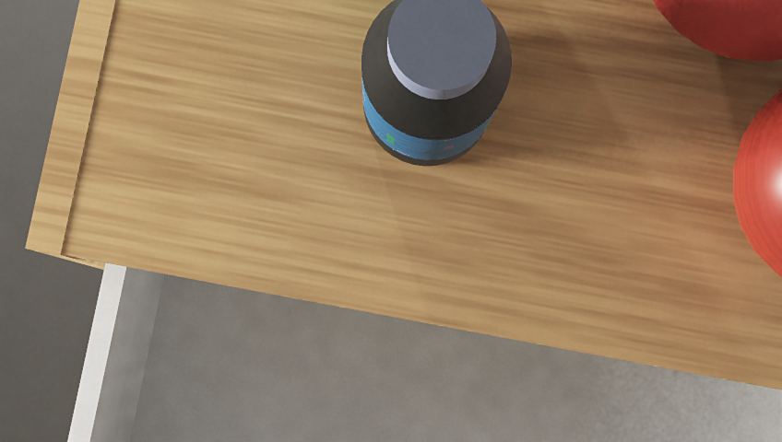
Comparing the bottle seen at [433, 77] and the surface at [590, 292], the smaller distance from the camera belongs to the bottle seen at [433, 77].
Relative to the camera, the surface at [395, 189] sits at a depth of 42.1 cm.
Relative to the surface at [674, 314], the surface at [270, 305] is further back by 11.1 cm.
